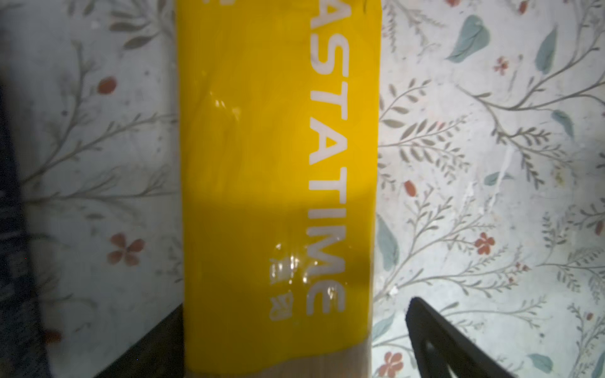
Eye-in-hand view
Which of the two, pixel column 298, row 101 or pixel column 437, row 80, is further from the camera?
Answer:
Pixel column 437, row 80.
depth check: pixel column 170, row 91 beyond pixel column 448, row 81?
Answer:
No.
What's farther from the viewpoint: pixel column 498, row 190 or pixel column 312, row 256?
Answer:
Pixel column 498, row 190.
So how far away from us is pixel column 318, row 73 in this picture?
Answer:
About 2.8 inches.
